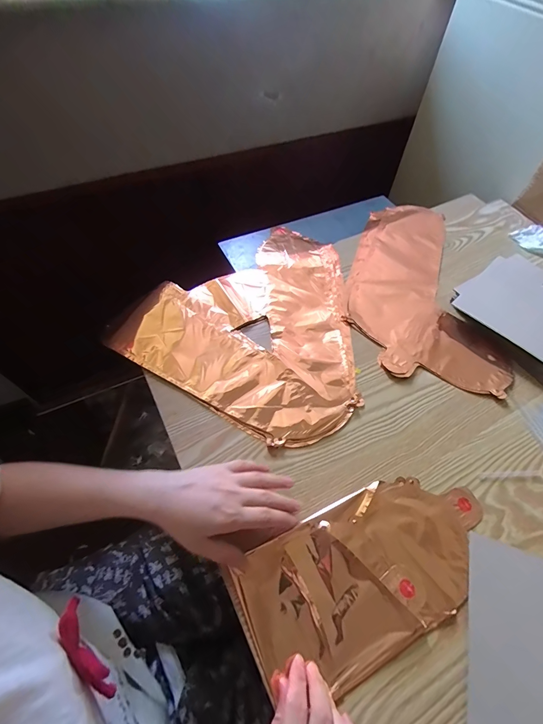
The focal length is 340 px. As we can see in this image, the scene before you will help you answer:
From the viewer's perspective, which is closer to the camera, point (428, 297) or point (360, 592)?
point (360, 592)

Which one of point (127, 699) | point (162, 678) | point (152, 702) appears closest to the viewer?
point (127, 699)

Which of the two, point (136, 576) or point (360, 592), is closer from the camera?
point (360, 592)

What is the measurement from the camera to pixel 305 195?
1.052 m

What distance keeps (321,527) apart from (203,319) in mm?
333

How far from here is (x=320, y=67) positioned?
0.886 m

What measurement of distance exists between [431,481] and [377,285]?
33.1 cm

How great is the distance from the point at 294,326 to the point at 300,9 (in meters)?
0.775

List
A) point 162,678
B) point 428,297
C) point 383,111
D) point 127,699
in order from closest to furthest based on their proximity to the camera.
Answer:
1. point 127,699
2. point 162,678
3. point 428,297
4. point 383,111

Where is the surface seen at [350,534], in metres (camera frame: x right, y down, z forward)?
(0.086, 0.188, 0.365)

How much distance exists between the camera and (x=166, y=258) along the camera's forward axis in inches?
36.67

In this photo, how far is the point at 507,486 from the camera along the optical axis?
1.337 feet

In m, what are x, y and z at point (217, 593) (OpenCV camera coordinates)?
(-0.070, 0.300, 0.434)

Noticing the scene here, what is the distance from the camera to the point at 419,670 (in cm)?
31.3

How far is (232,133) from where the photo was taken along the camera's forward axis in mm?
899

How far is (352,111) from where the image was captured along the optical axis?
3.397 feet

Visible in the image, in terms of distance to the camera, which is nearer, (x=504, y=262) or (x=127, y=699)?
(x=127, y=699)

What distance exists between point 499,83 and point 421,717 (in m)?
1.194

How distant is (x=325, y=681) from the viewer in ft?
0.980

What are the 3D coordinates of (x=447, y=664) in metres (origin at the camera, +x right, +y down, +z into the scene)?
(0.166, 0.285, 0.316)

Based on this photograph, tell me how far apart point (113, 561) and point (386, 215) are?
2.561 feet

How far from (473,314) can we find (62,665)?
627mm

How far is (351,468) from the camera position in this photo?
410 mm
